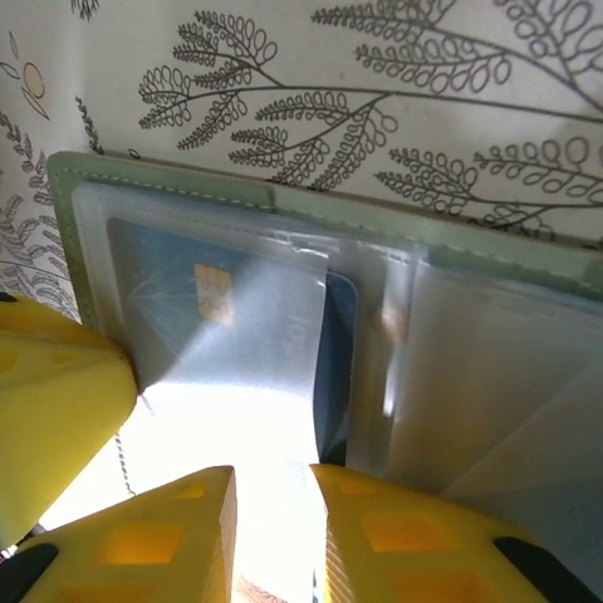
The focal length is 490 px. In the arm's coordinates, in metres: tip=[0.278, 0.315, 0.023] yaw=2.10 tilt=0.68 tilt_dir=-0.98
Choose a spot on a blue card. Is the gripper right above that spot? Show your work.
Blue card: at (177, 283)
Spot straight below the gripper: (298, 463)
Gap right in the image ≈ -0.026 m
Gap up in the image ≈ 0.034 m
Image right, in the arm's axes = (cos(yaw), sin(yaw)) = (cos(2.10), sin(2.10)) = (-0.505, 0.863)
Image up, in the arm's axes = (-sin(yaw), cos(yaw)) = (-0.863, -0.505)
Move = gap right · image right + gap up · image up = -0.026 · (-0.505, 0.863) + 0.034 · (-0.863, -0.505) = (-0.016, -0.040) m
Goal = tip + move = (0.278, 0.315) + (-0.016, -0.040) = (0.262, 0.275) m
Length of the move = √((-0.016)² + (-0.040)²) = 0.043 m
Lined up (within 0.02 m)? 0.043 ≥ 0.02, so no
